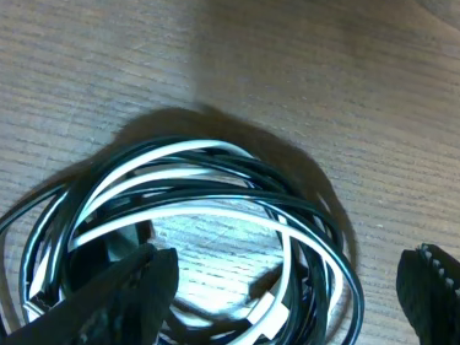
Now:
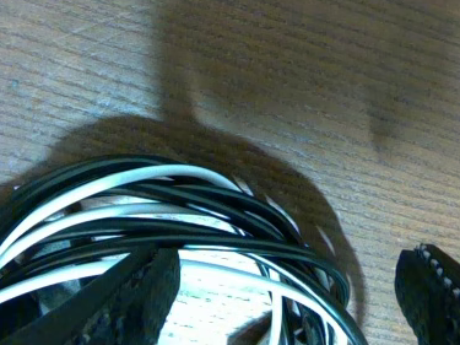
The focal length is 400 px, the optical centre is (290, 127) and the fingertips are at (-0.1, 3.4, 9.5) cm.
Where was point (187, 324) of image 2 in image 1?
[216, 274]
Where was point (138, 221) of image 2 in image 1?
[179, 181]
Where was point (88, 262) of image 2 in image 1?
[146, 210]
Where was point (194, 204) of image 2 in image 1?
[223, 170]
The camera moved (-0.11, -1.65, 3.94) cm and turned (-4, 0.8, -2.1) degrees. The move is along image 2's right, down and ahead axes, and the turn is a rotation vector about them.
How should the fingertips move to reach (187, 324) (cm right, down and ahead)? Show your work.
Same point in image 1: (216, 274)
Lens distortion: small
With the camera's turn undone = (216, 274) rotated by (4, -0.8, 2.1) degrees = (207, 241)
Disparity in y = 241 - 324 = -83 px
Pixels from centre = 241 - 127 = 114 px
Depth = (focal length * move down - pixels from centre * move ahead) / disparity = (400 * (-1.65) - 114 * 3.94) / (-83) = (-660 - 449.16) / (-83) = -1109.16 / (-83) = 13.4 cm
Right of the camera = (x - centre x) * depth / focal length = (187 - 290) * 13.4 / 400 = -3.5 cm
Down from the camera = (y - centre y) * depth / focal length = (324 - 127) * 13.4 / 400 = 6.6 cm
From the fingertips = (right, down, depth) - fingertips = (-3.5, 6.6, 13.4) - (-0.1, 3.4, 9.5) = (-3.4, 3.2, 3.9) cm
If I closed now, would that point be between the fingertips? no
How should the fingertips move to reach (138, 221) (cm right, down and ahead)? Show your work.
Same point in image 1: (179, 181)
Lens distortion: small
With the camera's turn undone = (179, 181) rotated by (4, -0.8, 2.1) degrees = (172, 149)
Disparity in y = 149 - 221 = -72 px
Pixels from centre = 149 - 127 = 22 px
Depth = (focal length * move down - pixels from centre * move ahead) / disparity = (400 * (-1.65) - 22 * 3.94) / (-72) = (-660 - 86.68) / (-72) = -746.68 / (-72) = 10.4 cm
Right of the camera = (x - centre x) * depth / focal length = (138 - 290) * 10.4 / 400 = -4.0 cm
Down from the camera = (y - centre y) * depth / focal length = (221 - 127) * 10.4 / 400 = 2.4 cm
From the fingertips = (right, down, depth) - fingertips = (-4.0, 2.4, 10.4) - (-0.1, 3.4, 9.5) = (-3.9, -1.0, 0.9) cm
If I closed now, would that point be between the fingertips? maybe
